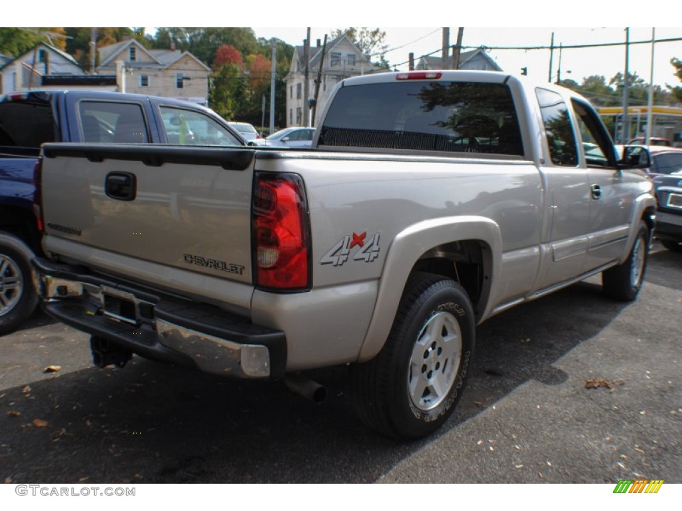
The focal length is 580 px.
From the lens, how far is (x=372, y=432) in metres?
3.13

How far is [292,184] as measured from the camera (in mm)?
2252

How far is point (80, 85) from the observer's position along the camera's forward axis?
40.8 metres

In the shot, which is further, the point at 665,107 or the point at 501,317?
the point at 665,107

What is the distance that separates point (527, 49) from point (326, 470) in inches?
953

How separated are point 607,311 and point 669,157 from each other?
656 cm

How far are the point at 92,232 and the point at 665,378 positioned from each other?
3823 millimetres

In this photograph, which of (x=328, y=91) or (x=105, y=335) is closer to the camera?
(x=105, y=335)

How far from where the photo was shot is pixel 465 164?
318cm

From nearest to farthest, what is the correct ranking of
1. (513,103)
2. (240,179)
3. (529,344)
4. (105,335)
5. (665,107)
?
1. (240,179)
2. (105,335)
3. (513,103)
4. (529,344)
5. (665,107)

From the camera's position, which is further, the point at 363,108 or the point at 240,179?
the point at 363,108

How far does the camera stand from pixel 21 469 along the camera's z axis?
270 cm

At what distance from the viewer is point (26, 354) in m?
4.18

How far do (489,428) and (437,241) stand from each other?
1150mm

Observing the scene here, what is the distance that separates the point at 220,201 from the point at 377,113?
2362mm

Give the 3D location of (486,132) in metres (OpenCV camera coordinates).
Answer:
(1.01, -0.86, 4.06)

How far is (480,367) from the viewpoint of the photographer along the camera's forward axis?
4.17 meters

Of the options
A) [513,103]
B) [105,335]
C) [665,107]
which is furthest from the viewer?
[665,107]

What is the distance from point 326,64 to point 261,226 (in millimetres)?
60852

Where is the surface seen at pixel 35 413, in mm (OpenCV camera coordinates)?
(-1717, 889, 3277)

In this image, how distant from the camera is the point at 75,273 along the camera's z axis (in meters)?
3.07

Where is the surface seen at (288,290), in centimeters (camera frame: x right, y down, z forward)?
(-21, 14, 230)

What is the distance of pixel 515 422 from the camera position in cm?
333
